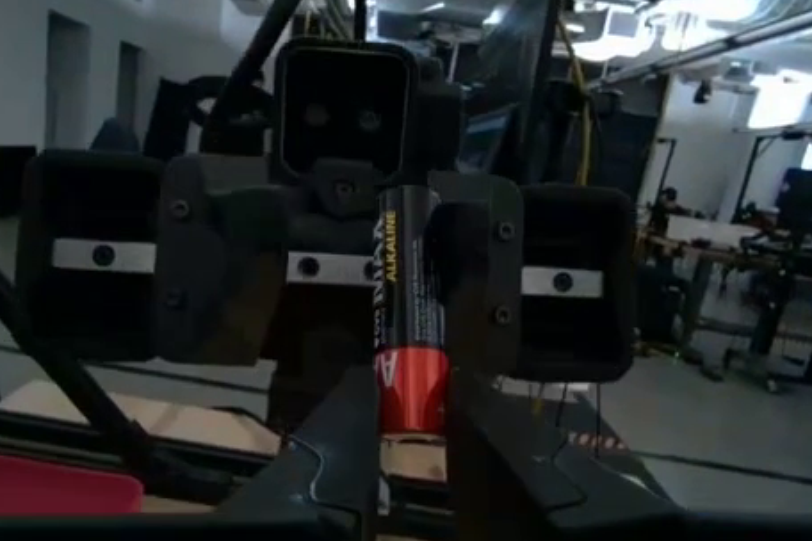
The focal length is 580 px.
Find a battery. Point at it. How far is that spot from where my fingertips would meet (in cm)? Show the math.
Where the fingertips would meet: pixel (407, 393), depth ≈ 10.9 cm
Battery: pixel (410, 362), depth ≈ 10.4 cm
Ahead = object depth − fingertip depth = 10.4 − 10.9 = -0.5 cm
Right of the fingertips ≈ 0.0 cm
Down from the fingertips ≈ -0.6 cm
Total distance = √(ahead² + right² + down²) = √((-0.5)² + 0.0² + (-0.6)²) = 0.8 cm
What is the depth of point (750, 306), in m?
4.440
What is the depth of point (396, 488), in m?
0.566
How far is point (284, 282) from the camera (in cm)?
17.9
